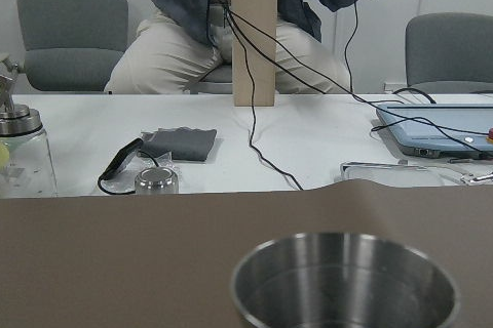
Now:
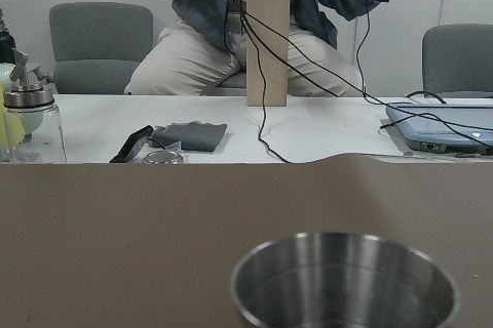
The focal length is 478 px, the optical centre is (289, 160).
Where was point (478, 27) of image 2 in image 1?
[460, 16]
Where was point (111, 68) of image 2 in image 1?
[85, 57]
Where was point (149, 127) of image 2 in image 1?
[138, 140]
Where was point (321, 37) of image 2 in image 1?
[306, 29]
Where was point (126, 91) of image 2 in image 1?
[107, 90]
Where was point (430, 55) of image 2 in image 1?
[414, 46]
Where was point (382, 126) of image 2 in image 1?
[373, 128]
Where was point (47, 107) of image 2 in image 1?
[36, 133]
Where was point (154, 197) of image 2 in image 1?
[159, 238]
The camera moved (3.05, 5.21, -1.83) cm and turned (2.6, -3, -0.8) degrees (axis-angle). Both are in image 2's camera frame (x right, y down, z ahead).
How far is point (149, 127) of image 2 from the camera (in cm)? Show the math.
Match in image 1: (138, 140)
Lens distortion: small
With the camera's turn undone = (138, 140) rotated by (-2.6, 3, 0.8) degrees = (165, 160)
Parallax in y = 160 − 127 = 33 px
Pixels from centre = 160 − 160 = 0 px
Depth = (focal length × move down − pixels from centre × move ahead) / parallax = (478 × 5.21 − 0 × (-1.83)) / 33 = (2490.38 − 0) / 33 = 2490.38 / 33 = 75.5 cm
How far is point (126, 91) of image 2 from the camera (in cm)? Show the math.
Match in image 1: (107, 90)
Lens distortion: small
With the camera's turn undone = (107, 90) rotated by (-2.6, 3, 0.8) degrees = (137, 111)
Parallax in y = 111 − 91 = 20 px
Pixels from centre = 111 − 160 = -49 px
Depth = (focal length × move down − pixels from centre × move ahead) / parallax = (478 × 5.21 − (-49) × (-1.83)) / 20 = (2490.38 − 89.67) / 20 = 2400.71 / 20 = 120.0 cm
